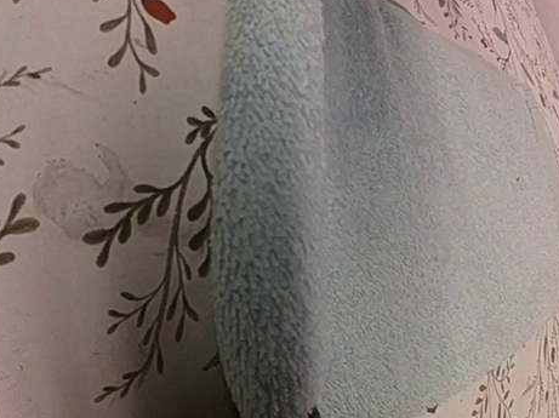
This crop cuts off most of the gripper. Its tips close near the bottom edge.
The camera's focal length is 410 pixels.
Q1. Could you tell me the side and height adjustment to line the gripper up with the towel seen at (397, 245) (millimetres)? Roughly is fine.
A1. 43 mm right, 12 mm up

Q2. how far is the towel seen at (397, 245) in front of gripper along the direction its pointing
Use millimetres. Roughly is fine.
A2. 62 mm

